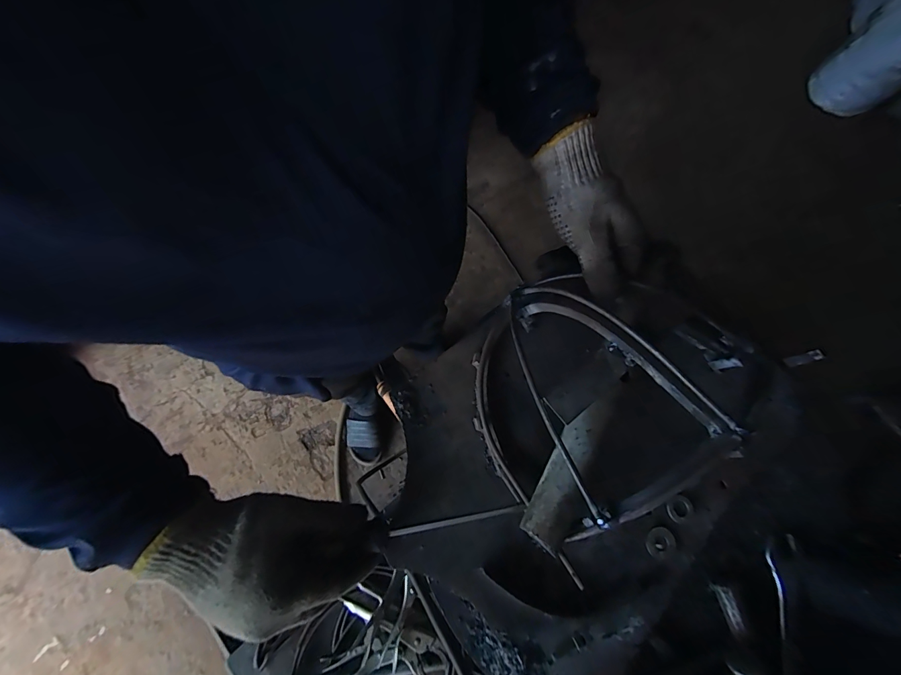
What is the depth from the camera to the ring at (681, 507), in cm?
36.1
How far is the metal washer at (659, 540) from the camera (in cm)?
35.0
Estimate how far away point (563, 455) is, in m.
0.260
